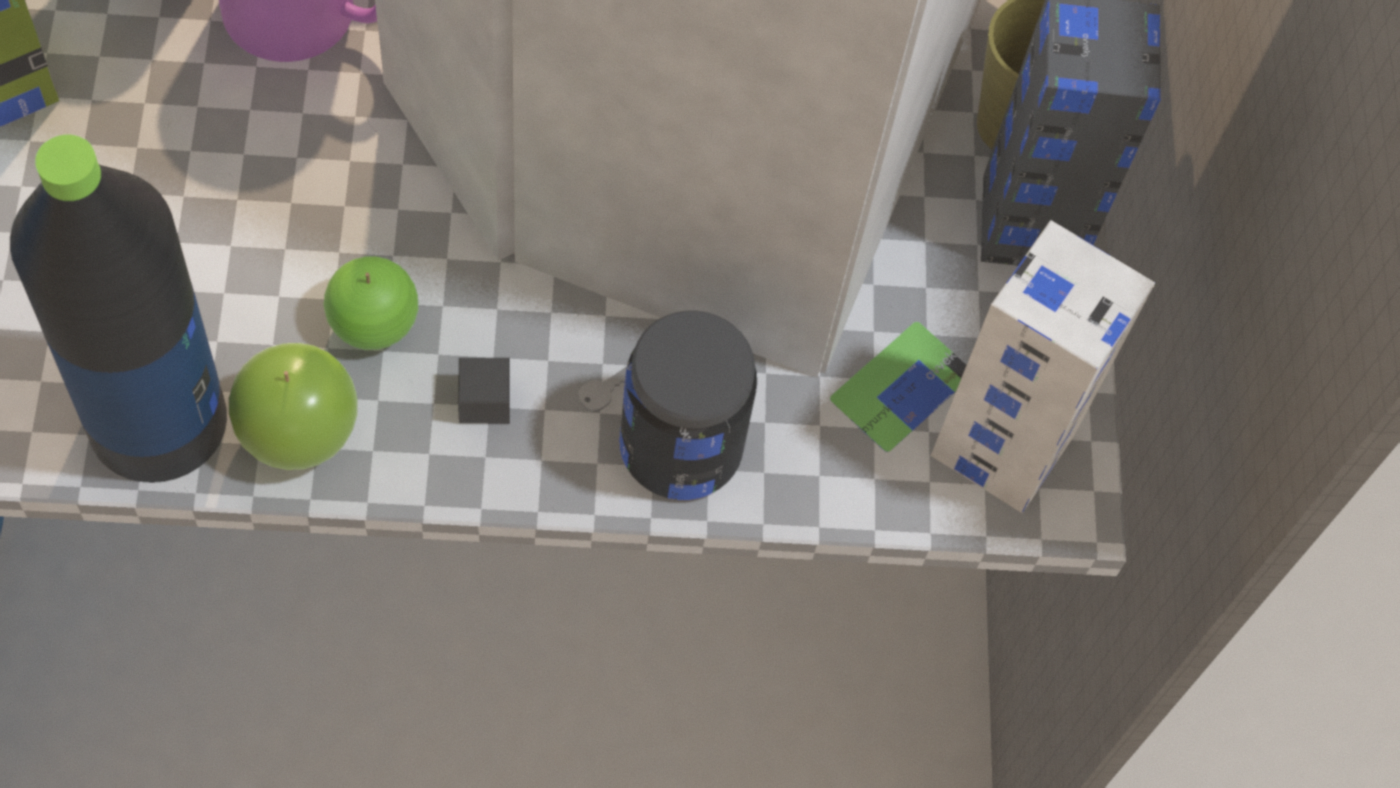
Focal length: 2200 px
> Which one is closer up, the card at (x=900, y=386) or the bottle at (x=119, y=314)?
the bottle
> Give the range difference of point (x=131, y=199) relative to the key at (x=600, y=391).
-0.26 metres
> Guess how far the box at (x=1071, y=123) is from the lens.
1.34 metres
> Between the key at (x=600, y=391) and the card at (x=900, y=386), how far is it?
0.20 metres
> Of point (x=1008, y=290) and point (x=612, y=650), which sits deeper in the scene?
point (x=612, y=650)
